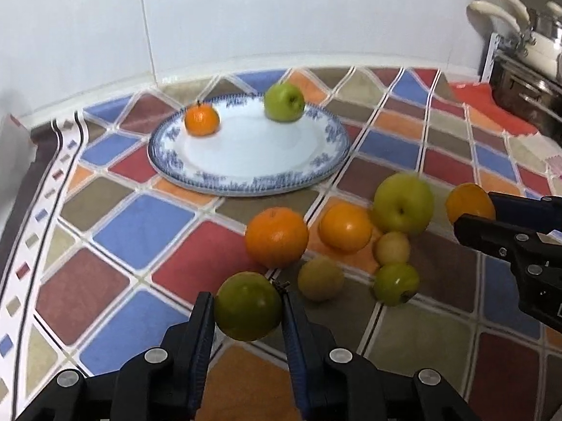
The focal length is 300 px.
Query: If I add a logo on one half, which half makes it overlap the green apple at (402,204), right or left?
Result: right
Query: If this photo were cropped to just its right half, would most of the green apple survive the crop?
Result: yes
